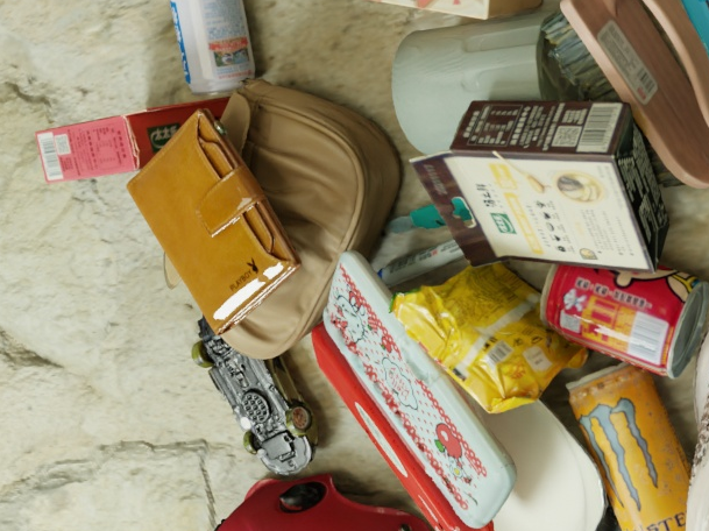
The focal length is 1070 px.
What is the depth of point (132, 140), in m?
0.807
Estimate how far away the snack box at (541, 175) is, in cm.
64.6
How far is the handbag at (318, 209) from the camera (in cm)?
80.0
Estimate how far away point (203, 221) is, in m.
0.727
